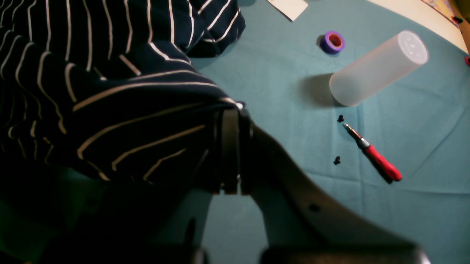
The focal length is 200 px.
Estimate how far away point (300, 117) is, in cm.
37.3
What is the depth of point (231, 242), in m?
0.277
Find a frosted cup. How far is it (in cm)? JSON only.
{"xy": [400, 55], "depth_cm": 30.9}
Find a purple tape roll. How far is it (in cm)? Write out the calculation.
Pixel: (332, 43)
Edges: (324, 35), (340, 50)
Span in the image = √((340 − 324)² + (50 − 35)²) = 22 px
True span ≈ 4.8 cm
Distance from the camera = focal length × true span ÷ span in the image = 200 × 4.8 ÷ 22 = 43.6 cm
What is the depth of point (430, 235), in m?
0.387
